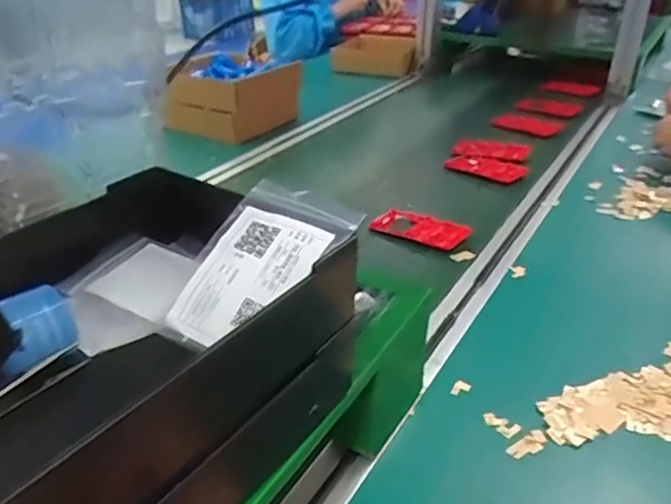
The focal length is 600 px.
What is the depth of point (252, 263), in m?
0.309
